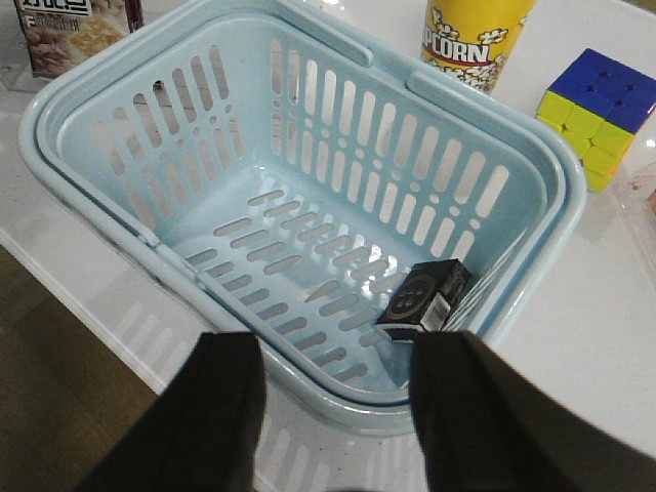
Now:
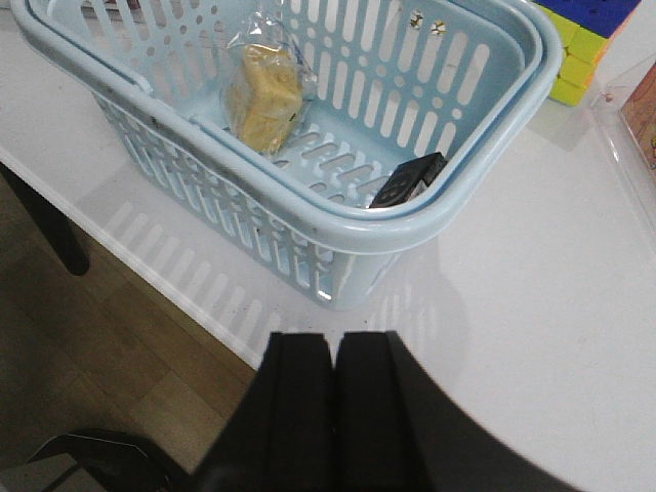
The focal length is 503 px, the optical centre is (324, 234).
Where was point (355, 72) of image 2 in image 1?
[369, 172]
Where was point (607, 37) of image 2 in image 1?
[633, 133]
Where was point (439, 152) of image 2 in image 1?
[456, 258]
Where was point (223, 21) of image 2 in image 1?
[238, 117]
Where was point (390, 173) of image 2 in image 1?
[406, 271]
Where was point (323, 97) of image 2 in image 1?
[337, 190]
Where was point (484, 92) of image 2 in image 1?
[503, 210]
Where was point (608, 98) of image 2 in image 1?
[635, 186]
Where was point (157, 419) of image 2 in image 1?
hidden
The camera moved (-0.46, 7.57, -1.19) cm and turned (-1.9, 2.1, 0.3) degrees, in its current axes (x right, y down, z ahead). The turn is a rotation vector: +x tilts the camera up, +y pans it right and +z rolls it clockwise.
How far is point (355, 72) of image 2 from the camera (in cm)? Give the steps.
Same point in image 1: (369, 172)
Lens distortion: small
Without the rotation = (369, 172) rotated by (1.9, -2.1, -0.3) degrees = (350, 155)
Disparity in y = 155 - 72 = 83 px
Pixels from centre = 155 - 234 = -79 px
Depth = (focal length * move down - pixels from centre * move ahead) / disparity = (503 * 7.57 - (-79) * (-1.19)) / 83 = (3807.71 - 94.01) / 83 = 3713.7 / 83 = 44.7 cm
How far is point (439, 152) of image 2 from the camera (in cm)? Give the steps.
Same point in image 1: (456, 258)
Lens distortion: small
Without the rotation = (456, 258) rotated by (1.9, -2.1, -0.3) degrees = (436, 241)
Disparity in y = 241 - 152 = 89 px
Pixels from centre = 241 - 234 = 7 px
Depth = (focal length * move down - pixels from centre * move ahead) / disparity = (503 * 7.57 - 7 * (-1.19)) / 89 = (3807.71 - (-8.33)) / 89 = 3816.04 / 89 = 42.9 cm
